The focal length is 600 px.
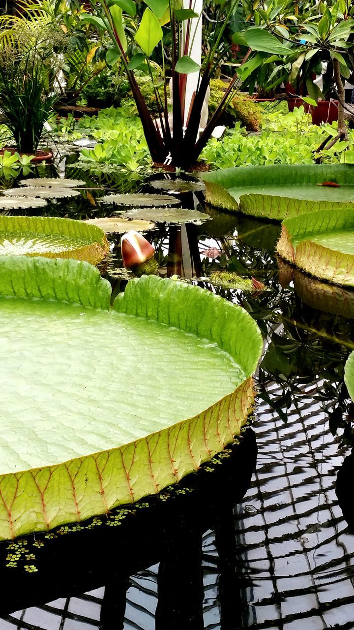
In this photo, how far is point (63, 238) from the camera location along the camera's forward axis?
2.11 m

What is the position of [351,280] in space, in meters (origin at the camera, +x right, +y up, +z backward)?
(0.53, 0.11, -1.83)

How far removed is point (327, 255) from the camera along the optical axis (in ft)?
6.05

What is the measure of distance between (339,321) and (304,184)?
5.89 ft

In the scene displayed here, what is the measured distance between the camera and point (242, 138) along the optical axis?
4852 mm

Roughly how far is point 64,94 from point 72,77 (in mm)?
1725

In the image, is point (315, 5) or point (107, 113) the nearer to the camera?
point (315, 5)

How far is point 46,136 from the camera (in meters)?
6.16

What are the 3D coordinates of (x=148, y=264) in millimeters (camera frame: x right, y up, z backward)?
(-98, 174, -2061)

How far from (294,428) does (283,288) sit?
2.80 feet

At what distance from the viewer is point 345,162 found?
4.03 m

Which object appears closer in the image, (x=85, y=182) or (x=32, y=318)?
(x=32, y=318)

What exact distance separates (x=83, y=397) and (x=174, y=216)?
175 centimetres

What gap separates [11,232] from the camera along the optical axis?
2.13m

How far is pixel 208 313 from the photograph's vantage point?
49.7 inches

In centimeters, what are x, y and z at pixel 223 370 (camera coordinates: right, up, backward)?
(9, -11, -115)

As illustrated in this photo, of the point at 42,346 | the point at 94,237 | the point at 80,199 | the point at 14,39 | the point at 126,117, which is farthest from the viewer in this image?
the point at 126,117

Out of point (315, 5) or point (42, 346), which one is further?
point (315, 5)

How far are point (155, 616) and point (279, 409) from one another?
0.56 meters

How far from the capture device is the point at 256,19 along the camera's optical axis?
369cm

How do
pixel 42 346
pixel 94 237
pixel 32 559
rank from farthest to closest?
pixel 94 237 > pixel 42 346 > pixel 32 559

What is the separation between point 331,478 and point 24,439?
0.48 meters

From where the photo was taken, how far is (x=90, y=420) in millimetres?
959
